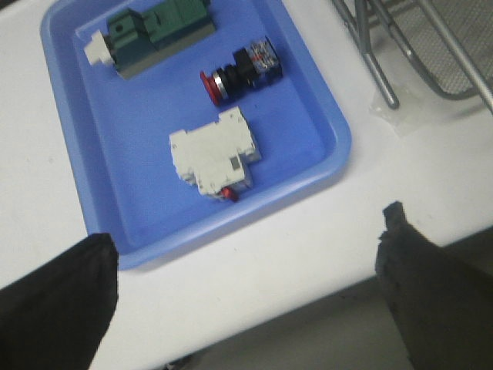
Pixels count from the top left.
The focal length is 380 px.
To approach the button located at column 240, row 68 from the side away from the green block located at column 158, row 32, do I come in from the right or left, in the camera view?
(A) right (B) left
=> (A)
Would 'it's to the left of the button located at column 240, row 68' be a correct hint for locating the green block located at column 158, row 32 in this photo?
(A) yes (B) no
=> (A)
Taking the top-left corner as the origin, which would have the maximum y pixel coordinate, the white switch or the button located at column 240, row 68?
(A) the button (B) the white switch
=> (B)
